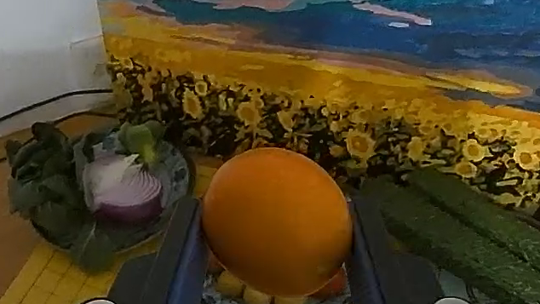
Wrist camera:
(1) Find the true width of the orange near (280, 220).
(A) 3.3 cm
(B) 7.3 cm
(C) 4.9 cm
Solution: (A) 3.3 cm
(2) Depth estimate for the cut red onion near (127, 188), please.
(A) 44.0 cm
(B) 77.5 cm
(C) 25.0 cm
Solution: (A) 44.0 cm
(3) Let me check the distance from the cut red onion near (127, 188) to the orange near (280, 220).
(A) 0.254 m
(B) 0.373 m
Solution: (B) 0.373 m
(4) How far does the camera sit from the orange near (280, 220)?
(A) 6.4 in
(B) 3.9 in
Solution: (B) 3.9 in
